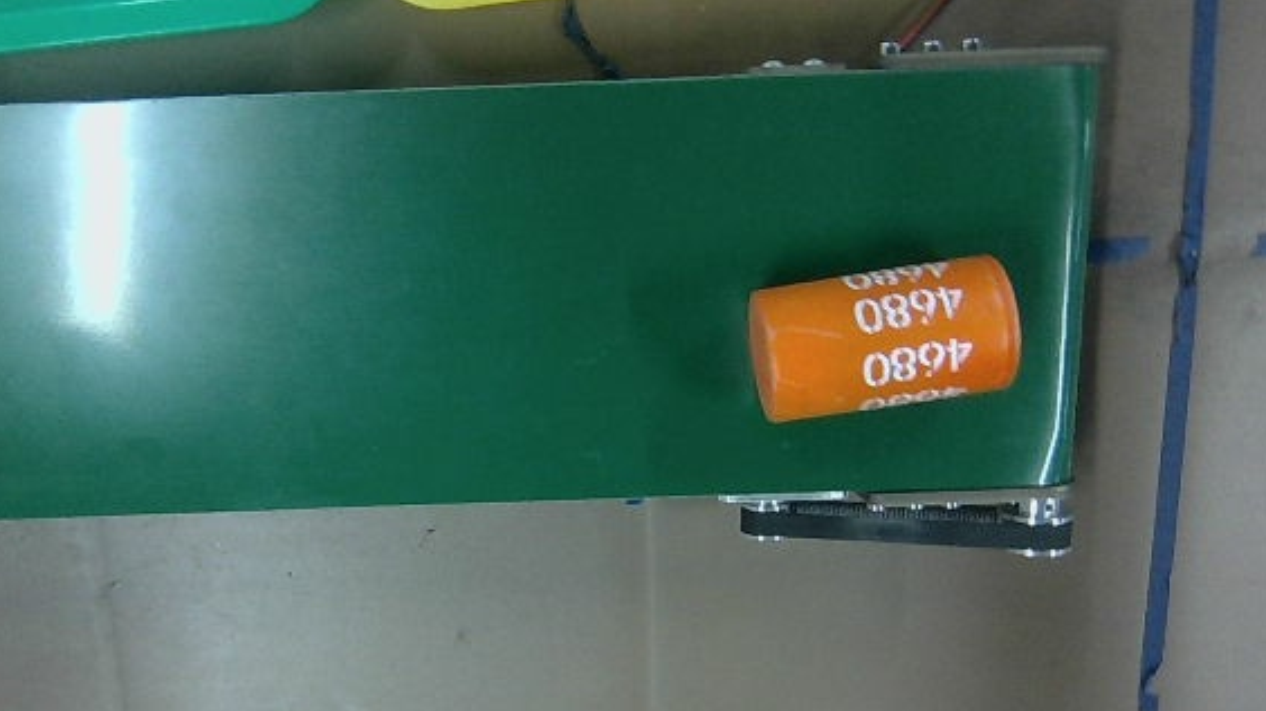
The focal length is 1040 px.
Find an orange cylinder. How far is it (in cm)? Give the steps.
Pixel: (928, 330)
Endpoints: (752, 357), (1018, 319)
Span in pixels = √((1018 - 752)² + (357 - 319)²) = 269 px
Physical span ≈ 9.2 cm
Distance from the camera = focal length × physical span / span in pixels = 1040 × 9.2 / 269 = 35.6 cm
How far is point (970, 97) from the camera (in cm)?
35.8
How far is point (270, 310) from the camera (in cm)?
37.1
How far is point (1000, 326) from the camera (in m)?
0.356
